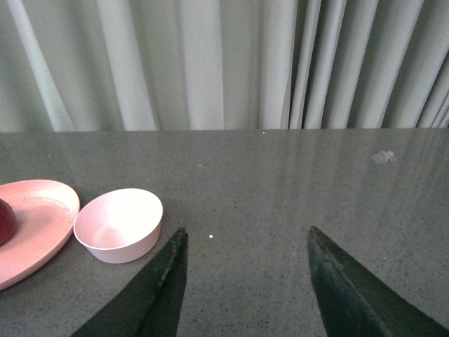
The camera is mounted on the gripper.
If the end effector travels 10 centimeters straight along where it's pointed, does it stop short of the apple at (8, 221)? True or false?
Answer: True.
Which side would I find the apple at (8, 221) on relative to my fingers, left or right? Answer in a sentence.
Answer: To grasp the apple at (8, 221), the jaws have to slide left.
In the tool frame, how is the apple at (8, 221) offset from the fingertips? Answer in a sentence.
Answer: The TCP reaches the apple at (8, 221) after a tool-frame translation of 32.4 centimeters left, 19.5 centimeters down and 23.6 centimeters forward.
